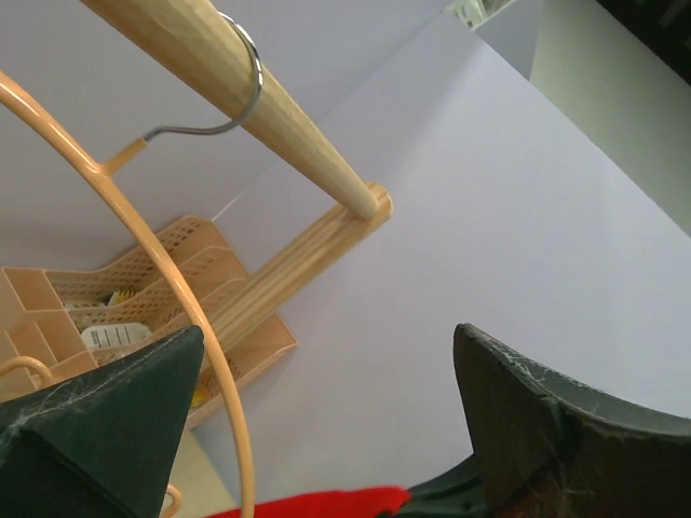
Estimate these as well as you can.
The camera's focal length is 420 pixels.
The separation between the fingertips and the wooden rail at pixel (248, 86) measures 10.3 cm.
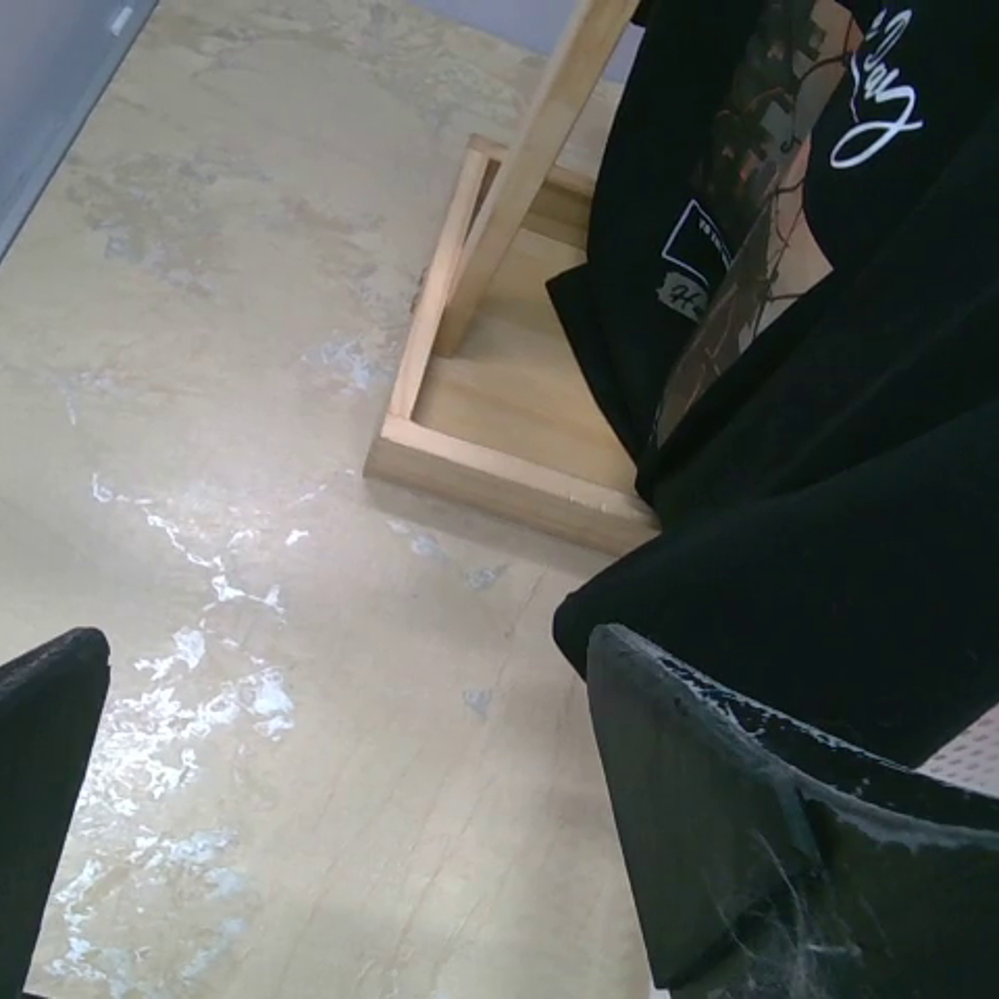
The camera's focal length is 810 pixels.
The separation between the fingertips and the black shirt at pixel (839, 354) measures 19.7 cm.
